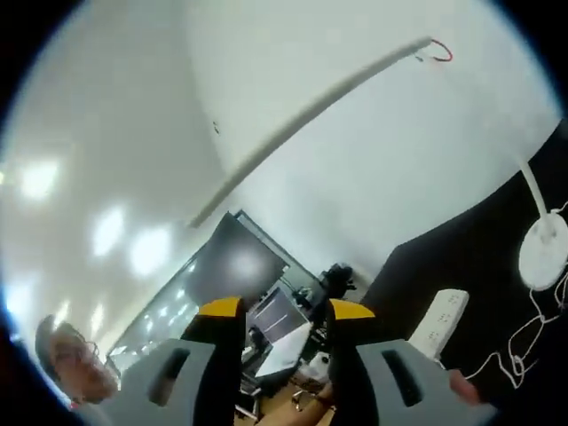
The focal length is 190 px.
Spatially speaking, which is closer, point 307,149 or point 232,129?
point 307,149

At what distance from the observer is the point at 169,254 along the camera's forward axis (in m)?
2.234

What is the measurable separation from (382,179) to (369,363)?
76.0 cm

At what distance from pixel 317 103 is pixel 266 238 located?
9.185ft

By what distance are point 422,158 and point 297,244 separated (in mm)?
1821

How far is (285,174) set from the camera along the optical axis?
1.245m

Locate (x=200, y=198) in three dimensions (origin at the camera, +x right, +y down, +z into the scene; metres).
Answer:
(-1.019, -0.200, 2.092)

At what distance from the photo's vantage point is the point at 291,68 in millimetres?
572

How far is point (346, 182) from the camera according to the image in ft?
2.850

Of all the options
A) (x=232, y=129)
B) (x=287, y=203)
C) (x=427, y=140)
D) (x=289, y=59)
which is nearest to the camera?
(x=427, y=140)

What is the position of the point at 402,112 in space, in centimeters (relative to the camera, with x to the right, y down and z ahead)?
(35.0, -30.7, 42.1)

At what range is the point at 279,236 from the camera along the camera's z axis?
2.526m

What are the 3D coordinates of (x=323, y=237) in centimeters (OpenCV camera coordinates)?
(31.3, 18.4, 151.9)

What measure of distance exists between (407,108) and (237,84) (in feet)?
2.888

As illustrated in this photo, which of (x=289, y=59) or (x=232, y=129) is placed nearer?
(x=289, y=59)

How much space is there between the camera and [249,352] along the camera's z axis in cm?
179.9

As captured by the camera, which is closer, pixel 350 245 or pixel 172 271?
pixel 350 245

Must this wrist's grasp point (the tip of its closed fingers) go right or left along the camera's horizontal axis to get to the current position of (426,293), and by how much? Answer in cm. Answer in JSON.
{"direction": "right", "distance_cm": 38.8}

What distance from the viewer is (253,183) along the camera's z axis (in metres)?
1.791

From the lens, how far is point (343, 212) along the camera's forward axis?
42.00 inches

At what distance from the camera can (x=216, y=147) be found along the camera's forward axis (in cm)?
177.7

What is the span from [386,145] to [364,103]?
0.540ft

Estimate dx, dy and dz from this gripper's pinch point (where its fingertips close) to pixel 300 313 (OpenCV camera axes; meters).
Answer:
(0.056, 0.388, 0.635)

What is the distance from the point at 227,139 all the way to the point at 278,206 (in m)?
0.762

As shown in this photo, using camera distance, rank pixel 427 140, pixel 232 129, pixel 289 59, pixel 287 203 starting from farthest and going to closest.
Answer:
1. pixel 287 203
2. pixel 232 129
3. pixel 289 59
4. pixel 427 140

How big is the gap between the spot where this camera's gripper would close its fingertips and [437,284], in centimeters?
49.4

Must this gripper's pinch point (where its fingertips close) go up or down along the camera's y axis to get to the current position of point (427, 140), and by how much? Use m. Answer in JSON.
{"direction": "up", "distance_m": 0.282}
